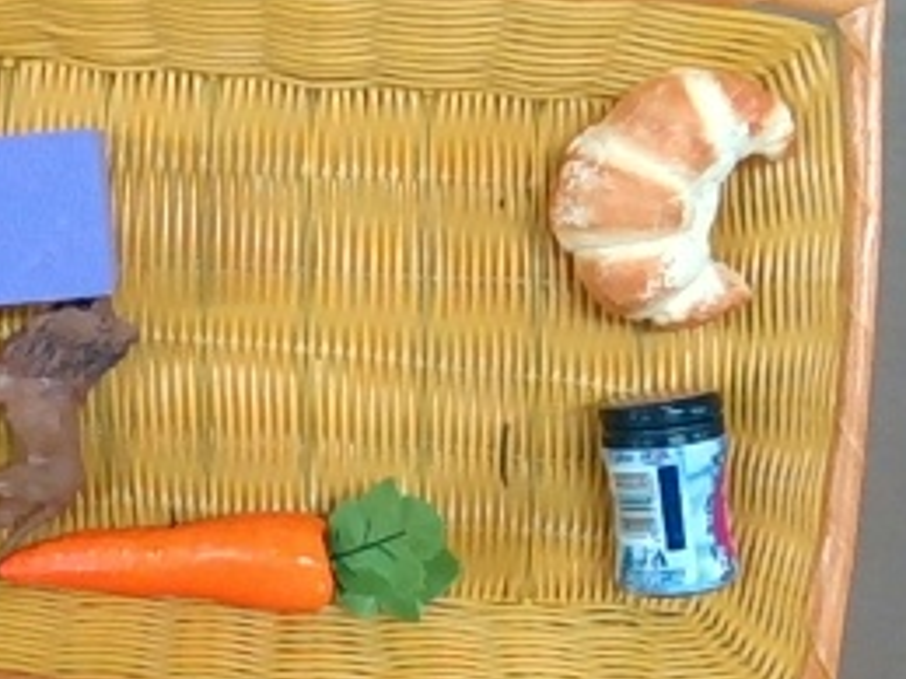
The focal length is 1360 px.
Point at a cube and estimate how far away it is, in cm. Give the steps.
Position in the image: (29, 194)
Edge pixels: (20, 133), (35, 303)
Size in the image = sqrt((35 - 20)^2 + (303 - 133)^2) = 171 px
Actual size ≈ 6.2 cm
Depth = focal length * actual size / size in the image = 1360 * 6.2 / 171 = 49.3 cm
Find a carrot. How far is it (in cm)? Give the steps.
Position in the image: (257, 561)
Edge pixels: (1, 561), (330, 561)
Size in the image = 330 - 1 = 329 px
Actual size ≈ 13.8 cm
Depth = focal length * actual size / size in the image = 1360 * 13.8 / 329 = 57.0 cm
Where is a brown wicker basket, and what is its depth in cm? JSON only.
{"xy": [334, 127], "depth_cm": 55.0}
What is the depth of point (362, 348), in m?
0.567
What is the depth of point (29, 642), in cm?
55.3
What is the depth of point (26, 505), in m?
0.564
